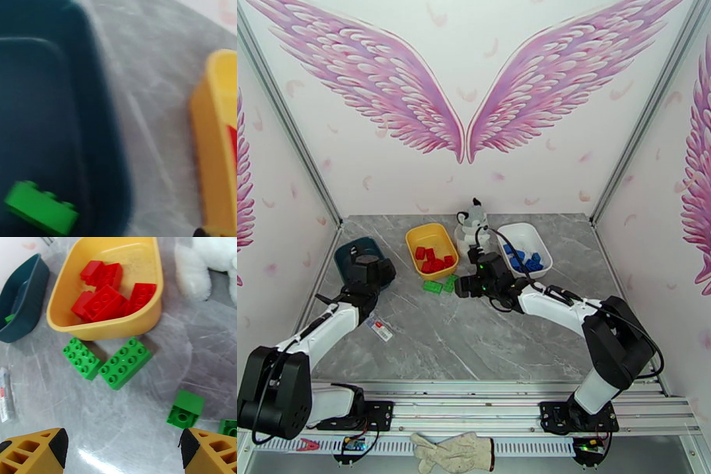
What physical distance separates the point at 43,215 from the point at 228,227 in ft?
0.480

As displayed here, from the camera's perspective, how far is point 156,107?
30.4cm

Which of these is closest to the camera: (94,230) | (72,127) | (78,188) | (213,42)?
(94,230)

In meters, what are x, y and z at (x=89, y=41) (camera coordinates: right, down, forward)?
(-0.024, -0.066, 0.235)

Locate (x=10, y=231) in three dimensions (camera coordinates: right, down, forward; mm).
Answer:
(-83, 91, 198)

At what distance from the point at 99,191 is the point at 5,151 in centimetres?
8.6

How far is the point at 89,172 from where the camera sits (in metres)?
0.237

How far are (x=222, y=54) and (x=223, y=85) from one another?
0.058 metres

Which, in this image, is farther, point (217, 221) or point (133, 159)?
point (133, 159)

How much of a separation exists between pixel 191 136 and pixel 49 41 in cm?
18.5

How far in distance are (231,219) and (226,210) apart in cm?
1.3

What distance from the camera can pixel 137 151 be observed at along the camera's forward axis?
271 millimetres

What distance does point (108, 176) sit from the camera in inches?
8.06

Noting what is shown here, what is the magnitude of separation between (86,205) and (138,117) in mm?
107

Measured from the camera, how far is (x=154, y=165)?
27.0 cm

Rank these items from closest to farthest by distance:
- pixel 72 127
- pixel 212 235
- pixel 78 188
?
pixel 212 235 < pixel 78 188 < pixel 72 127

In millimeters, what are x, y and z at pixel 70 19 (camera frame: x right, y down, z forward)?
(-45, -96, 259)

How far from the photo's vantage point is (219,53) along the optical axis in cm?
28.2

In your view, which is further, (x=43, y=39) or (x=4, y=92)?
(x=43, y=39)

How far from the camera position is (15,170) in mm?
224

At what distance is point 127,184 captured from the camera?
18.1 cm

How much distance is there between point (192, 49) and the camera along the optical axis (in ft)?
1.224

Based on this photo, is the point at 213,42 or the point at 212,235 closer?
the point at 212,235
